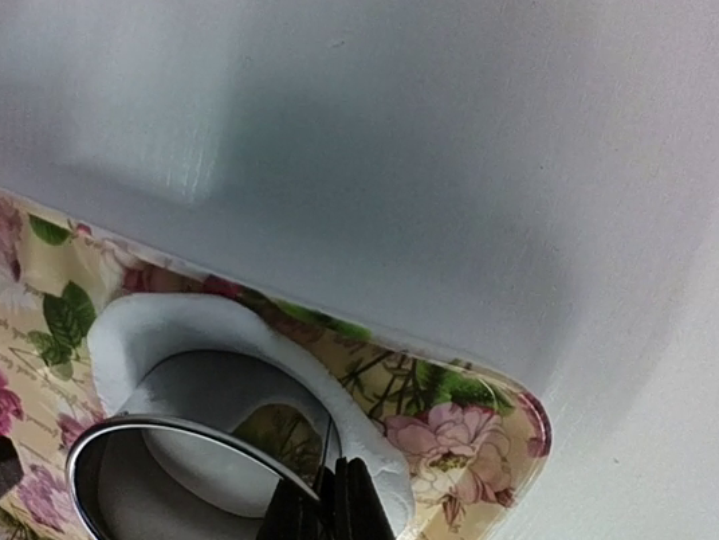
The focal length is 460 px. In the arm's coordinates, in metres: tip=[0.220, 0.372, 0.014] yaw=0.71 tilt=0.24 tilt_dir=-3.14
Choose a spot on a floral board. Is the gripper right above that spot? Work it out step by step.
Floral board: at (450, 431)
Going straight down, the gripper lands at: (349, 447)
Error right in the image ≈ 0.024 m
Error up in the image ≈ 0.002 m
Image right, in the arm's axes = (cos(yaw), sin(yaw)) = (cos(0.71), sin(0.71)) = (0.758, 0.652)
Image up, in the arm's axes = (-sin(yaw), cos(yaw)) = (-0.652, 0.758)
Move = error right · image right + error up · image up = 0.024 · (0.758, 0.652) + 0.002 · (-0.652, 0.758) = (0.017, 0.017) m
New position = tip + move = (0.220, 0.372) + (0.017, 0.017) = (0.237, 0.389) m
Distance to move = √(0.017² + 0.017²) = 0.024 m
Lined up (within 0.02 m)? 0.024 ≥ 0.02, so no
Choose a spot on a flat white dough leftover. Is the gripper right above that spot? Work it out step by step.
Flat white dough leftover: at (180, 323)
Going straight down, the gripper lands at: (349, 447)
Error right in the image ≈ -0.038 m
Error up in the image ≈ 0.030 m
Image right, in the arm's axes = (cos(yaw), sin(yaw)) = (cos(0.71), sin(0.71)) = (0.758, 0.652)
Image up, in the arm's axes = (-sin(yaw), cos(yaw)) = (-0.652, 0.758)
Move = error right · image right + error up · image up = -0.038 · (0.758, 0.652) + 0.030 · (-0.652, 0.758) = (-0.048, -0.002) m
New position = tip + move = (0.220, 0.372) + (-0.048, -0.002) = (0.172, 0.370) m
Distance to move = √((-0.048)² + (-0.002)²) = 0.048 m
Lined up (within 0.02 m)? 0.048 ≥ 0.02, so no
